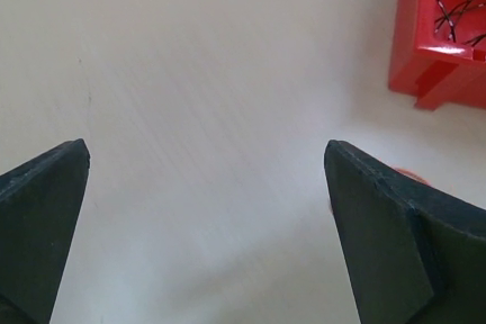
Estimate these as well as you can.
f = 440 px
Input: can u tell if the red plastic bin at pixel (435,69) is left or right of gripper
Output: right
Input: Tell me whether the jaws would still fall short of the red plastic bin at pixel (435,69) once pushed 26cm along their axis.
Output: no
